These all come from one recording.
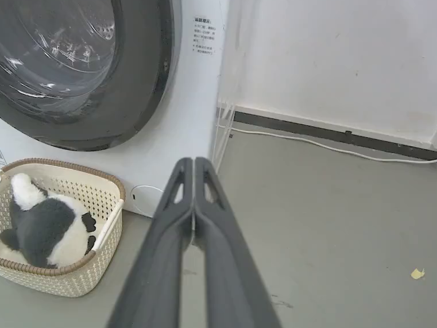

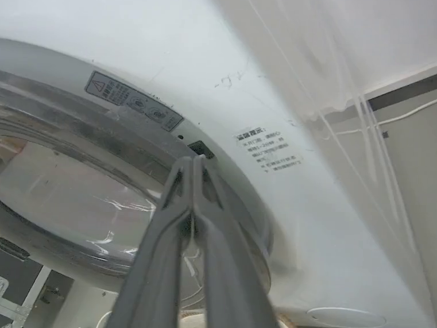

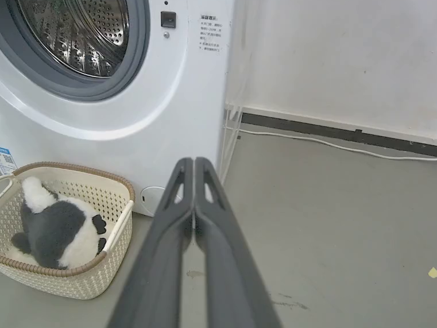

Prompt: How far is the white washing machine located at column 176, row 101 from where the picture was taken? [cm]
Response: 45.4 centimeters

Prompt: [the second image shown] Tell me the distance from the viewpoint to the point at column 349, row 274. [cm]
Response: 33.3 centimeters

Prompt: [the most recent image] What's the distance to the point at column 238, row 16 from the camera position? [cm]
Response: 39.3 centimeters

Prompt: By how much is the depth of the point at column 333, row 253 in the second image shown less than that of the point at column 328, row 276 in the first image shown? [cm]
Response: 36.6 centimeters

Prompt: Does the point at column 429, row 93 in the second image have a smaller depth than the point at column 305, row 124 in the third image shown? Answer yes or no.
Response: Yes

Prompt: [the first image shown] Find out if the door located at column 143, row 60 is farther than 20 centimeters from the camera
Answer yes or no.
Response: Yes

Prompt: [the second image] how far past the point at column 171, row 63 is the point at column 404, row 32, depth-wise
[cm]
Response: 45.7 centimeters

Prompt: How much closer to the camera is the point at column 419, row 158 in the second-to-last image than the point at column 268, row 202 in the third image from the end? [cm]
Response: 14.3 centimeters

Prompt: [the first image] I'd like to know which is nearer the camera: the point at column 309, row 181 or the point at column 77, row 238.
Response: The point at column 77, row 238

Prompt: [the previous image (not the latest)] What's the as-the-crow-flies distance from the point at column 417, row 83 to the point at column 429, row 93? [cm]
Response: 4.2 centimeters

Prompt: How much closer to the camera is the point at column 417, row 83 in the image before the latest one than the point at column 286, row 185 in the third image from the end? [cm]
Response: 16.4 centimeters

